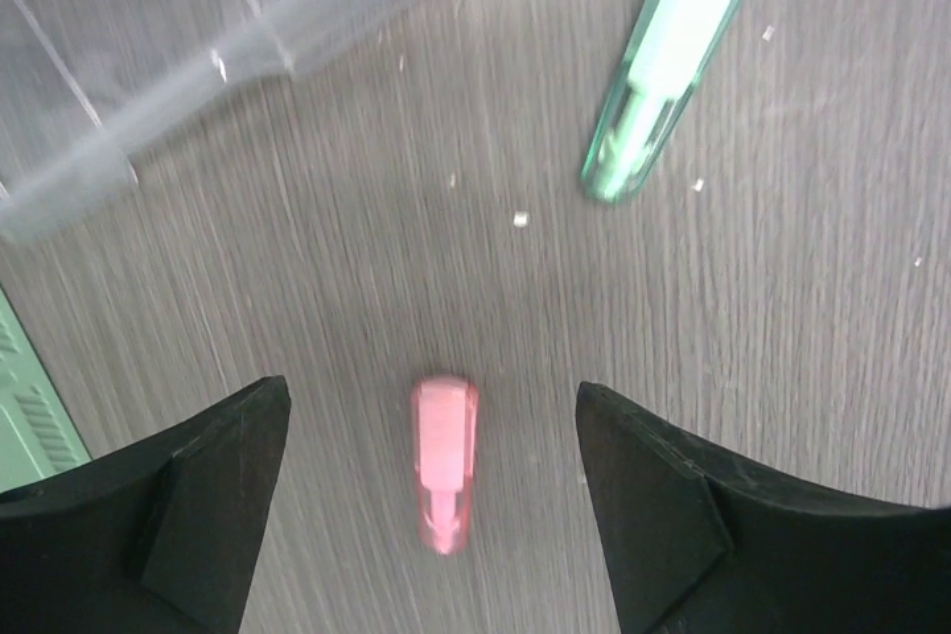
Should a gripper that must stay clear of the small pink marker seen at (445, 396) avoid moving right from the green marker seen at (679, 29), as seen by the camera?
no
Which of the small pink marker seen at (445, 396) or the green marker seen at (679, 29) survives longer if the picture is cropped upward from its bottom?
the green marker
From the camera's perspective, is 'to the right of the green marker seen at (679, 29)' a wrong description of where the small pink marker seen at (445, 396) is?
yes
